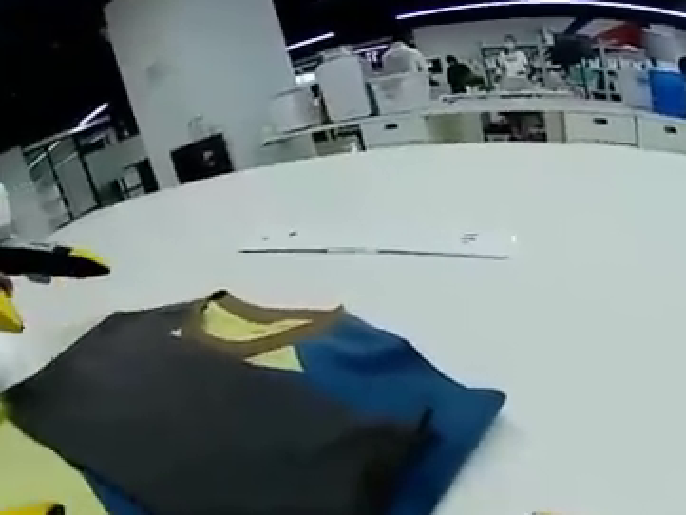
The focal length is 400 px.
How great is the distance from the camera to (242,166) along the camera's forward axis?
2.794 m

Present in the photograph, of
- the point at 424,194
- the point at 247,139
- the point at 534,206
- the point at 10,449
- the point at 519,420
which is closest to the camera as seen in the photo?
the point at 519,420

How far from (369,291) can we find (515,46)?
599.9cm

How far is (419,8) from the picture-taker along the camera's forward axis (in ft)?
16.772

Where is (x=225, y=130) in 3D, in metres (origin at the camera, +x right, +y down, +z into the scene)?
(-0.807, -0.939, 2.691)

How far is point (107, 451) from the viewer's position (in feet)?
0.559

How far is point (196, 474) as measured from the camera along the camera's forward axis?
5.92 inches

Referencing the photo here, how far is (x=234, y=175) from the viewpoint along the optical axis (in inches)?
44.24

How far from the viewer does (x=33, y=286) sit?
2.038ft

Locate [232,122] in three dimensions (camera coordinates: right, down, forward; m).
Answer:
(-0.763, -1.007, 2.731)

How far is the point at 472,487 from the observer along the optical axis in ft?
0.431

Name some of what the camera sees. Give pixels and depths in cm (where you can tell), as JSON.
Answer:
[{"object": "bare table", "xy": [647, 337]}, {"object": "template", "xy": [407, 244], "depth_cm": 36.6}, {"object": "garment", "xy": [247, 432], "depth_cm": 17.2}]

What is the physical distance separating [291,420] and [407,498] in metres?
0.070

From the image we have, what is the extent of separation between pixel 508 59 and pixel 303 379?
19.033 ft

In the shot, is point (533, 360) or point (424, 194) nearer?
point (533, 360)

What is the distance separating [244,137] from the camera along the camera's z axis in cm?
280.3

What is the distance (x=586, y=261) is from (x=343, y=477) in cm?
25.5

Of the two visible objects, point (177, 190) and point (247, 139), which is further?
point (247, 139)
